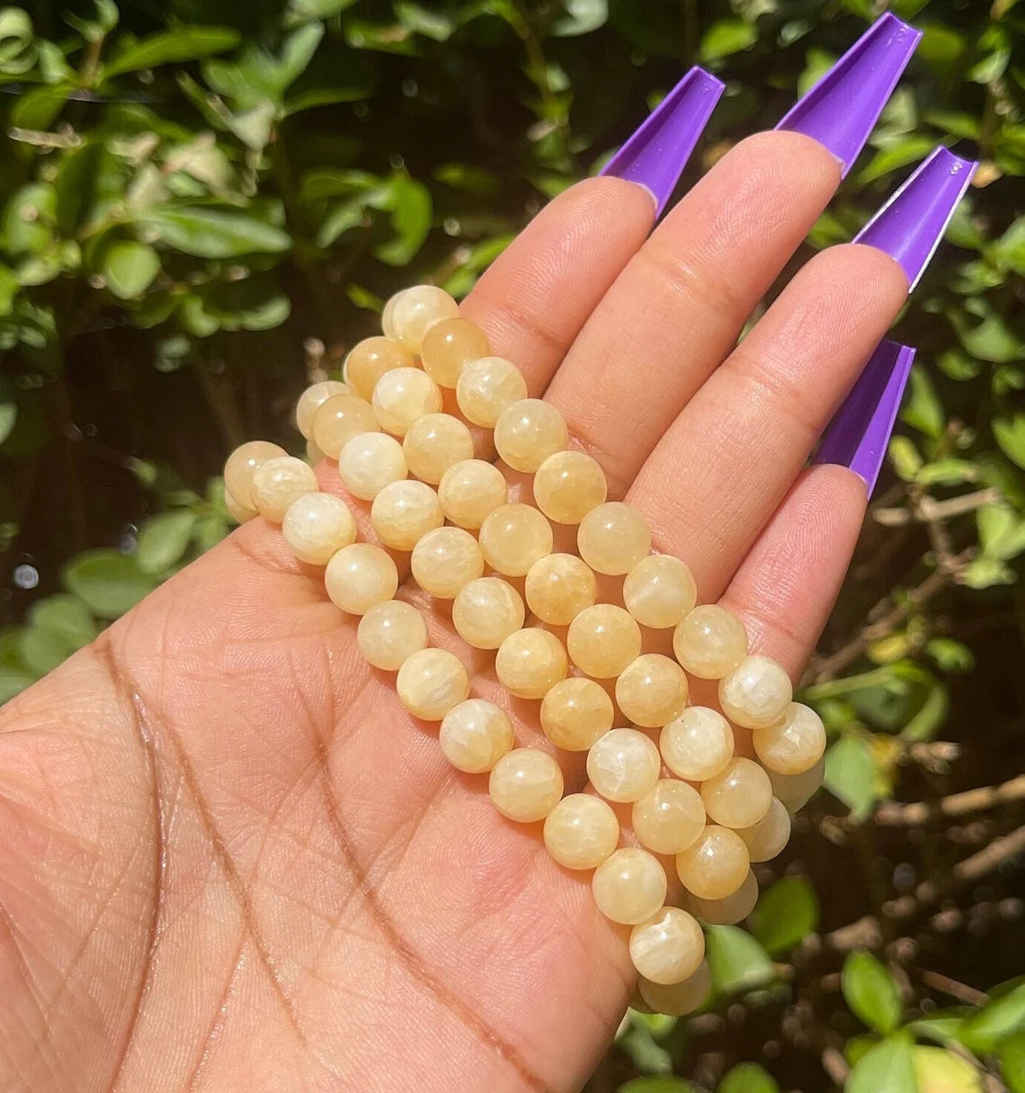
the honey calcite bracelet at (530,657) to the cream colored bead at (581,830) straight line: 2 centimetres
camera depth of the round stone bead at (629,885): 18 centimetres
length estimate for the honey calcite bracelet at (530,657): 8 centimetres
